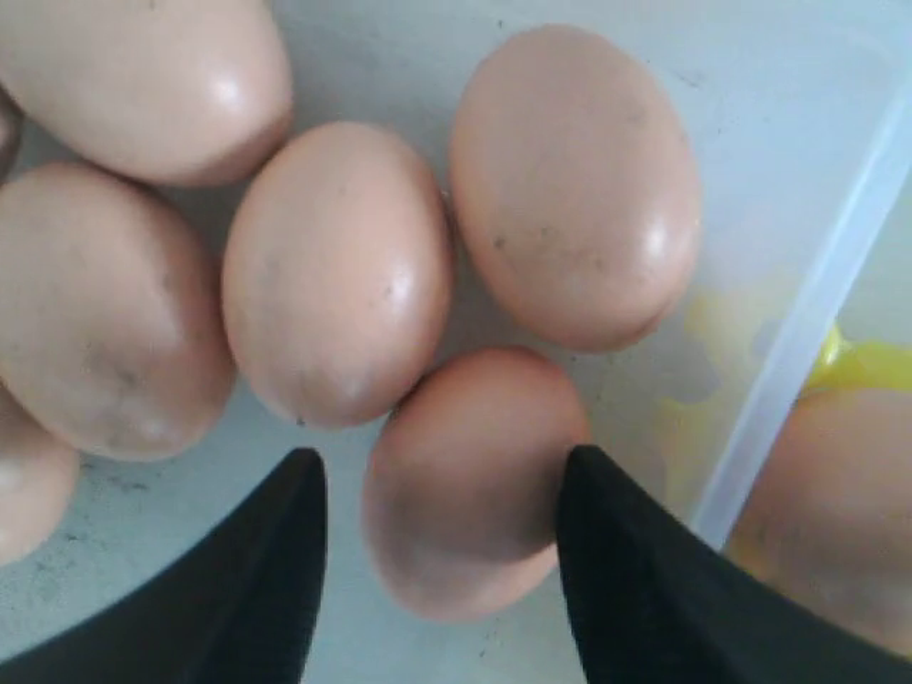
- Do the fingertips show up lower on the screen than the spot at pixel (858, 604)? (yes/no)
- no
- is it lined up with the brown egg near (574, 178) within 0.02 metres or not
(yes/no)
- no
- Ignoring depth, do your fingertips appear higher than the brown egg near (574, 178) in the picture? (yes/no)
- no
